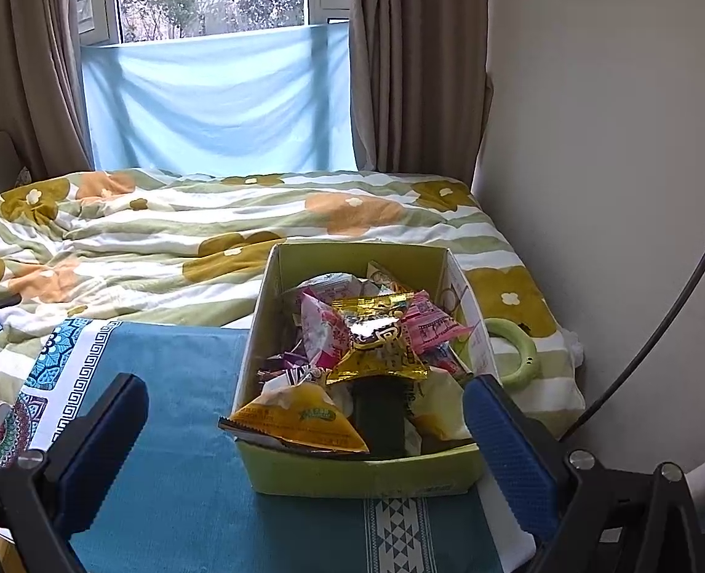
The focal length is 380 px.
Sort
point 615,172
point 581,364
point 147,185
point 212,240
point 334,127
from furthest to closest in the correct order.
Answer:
1. point 334,127
2. point 147,185
3. point 212,240
4. point 581,364
5. point 615,172

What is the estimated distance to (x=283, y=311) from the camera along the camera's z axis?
0.491m

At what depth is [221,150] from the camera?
1.524 metres

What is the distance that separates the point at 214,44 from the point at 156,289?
43.12 inches

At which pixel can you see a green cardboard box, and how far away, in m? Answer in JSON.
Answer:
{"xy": [363, 473], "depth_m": 0.308}

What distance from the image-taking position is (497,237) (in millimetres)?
1087

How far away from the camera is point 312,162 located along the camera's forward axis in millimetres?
1636

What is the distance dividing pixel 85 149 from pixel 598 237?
1920 millimetres

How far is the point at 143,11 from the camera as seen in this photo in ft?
3.681

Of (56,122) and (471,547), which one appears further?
(56,122)

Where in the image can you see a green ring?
(514, 350)

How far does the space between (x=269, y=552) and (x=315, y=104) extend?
158.0cm

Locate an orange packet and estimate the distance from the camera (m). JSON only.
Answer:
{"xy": [294, 421], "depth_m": 0.280}

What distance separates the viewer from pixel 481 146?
1.533 meters

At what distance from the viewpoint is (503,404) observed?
103 millimetres

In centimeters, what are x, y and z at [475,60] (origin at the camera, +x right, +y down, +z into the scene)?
(54.6, -92.3, 131.1)

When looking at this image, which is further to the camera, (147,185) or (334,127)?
(334,127)

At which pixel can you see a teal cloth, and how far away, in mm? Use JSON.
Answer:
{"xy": [191, 466], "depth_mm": 378}

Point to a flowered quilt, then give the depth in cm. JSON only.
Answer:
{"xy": [191, 232], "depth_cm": 103.7}

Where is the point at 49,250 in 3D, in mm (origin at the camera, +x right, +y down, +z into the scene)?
(-974, -110, 931)

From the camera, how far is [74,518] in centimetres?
5.6

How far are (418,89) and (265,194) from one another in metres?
0.778

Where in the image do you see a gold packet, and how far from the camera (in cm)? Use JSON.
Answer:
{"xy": [378, 347], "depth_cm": 33.4}
